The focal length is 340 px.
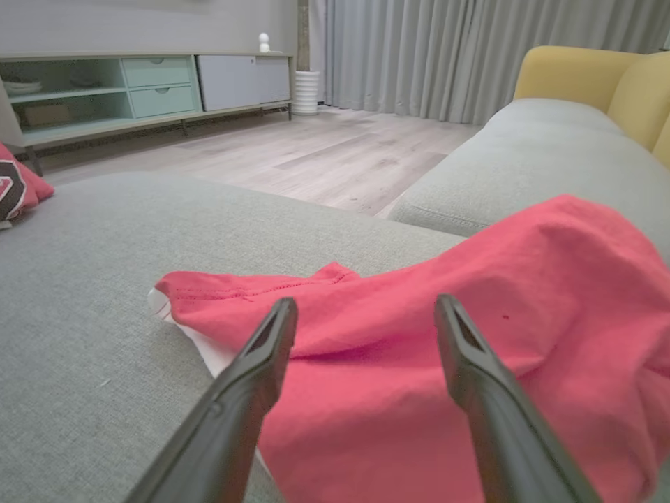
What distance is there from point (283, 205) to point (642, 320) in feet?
1.27

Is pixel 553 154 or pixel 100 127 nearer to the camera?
pixel 553 154

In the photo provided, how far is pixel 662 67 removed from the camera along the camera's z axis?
1.30m

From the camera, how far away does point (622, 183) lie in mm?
605

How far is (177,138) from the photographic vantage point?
2.40 metres

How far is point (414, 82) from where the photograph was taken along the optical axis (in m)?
3.49

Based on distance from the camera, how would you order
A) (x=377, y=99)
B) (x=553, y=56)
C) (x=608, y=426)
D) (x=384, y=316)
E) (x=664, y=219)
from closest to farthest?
(x=608, y=426) < (x=384, y=316) < (x=664, y=219) < (x=553, y=56) < (x=377, y=99)

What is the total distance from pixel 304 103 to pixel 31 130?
2121 millimetres

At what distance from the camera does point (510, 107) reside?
1.78m

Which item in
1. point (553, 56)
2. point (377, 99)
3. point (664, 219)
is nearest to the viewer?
point (664, 219)

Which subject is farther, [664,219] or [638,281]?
[664,219]

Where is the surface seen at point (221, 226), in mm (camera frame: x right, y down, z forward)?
(-115, -25, 365)

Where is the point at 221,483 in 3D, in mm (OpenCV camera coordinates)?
(-21, 42, 61)

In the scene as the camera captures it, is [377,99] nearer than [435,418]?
No

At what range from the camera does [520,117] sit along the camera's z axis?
1372 mm

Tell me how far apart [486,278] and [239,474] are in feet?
0.35

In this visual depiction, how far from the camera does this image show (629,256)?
0.12 m

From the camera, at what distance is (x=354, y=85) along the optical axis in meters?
3.79

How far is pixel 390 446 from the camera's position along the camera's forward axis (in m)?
0.12

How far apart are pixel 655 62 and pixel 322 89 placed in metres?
3.12

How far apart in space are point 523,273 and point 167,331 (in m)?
0.21

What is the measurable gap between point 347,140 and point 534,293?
2540 millimetres

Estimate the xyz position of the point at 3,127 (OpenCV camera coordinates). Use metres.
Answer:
(-1.447, -0.540, 1.584)
